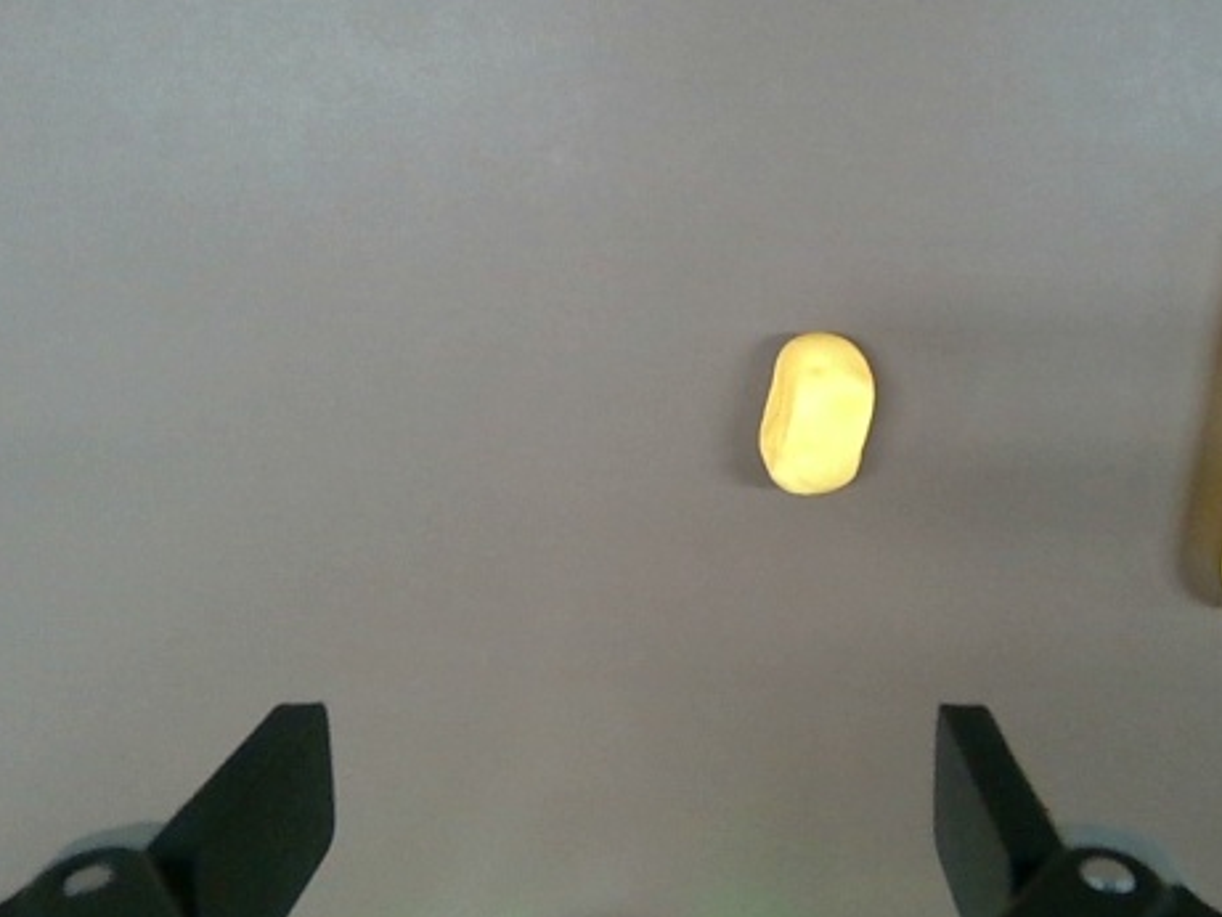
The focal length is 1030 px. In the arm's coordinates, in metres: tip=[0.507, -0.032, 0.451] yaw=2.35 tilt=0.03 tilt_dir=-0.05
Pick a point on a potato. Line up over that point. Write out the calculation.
Potato: at (817, 412)
Spot straight below the gripper: (702, 404)
Offset right in the picture ≈ 0.064 m
Offset up in the picture ≈ 0.002 m
Picture right, in the arm's axes = (cos(yaw), sin(yaw)) = (cos(2.35), sin(2.35)) = (-0.703, 0.711)
Picture up, in the arm's axes = (-sin(yaw), cos(yaw)) = (-0.711, -0.703)
Move = offset right × picture right + offset up × picture up = 0.064 × (-0.703, 0.711) + 0.002 × (-0.711, -0.703) = (-0.046, 0.044) m
Goal = tip + move = (0.507, -0.032) + (-0.046, 0.044) = (0.461, 0.012) m
Length of the move = √((-0.046)² + 0.044²) = 0.064 m
Already lined up (within 0.02 m)? 0.064 ≥ 0.02, so no
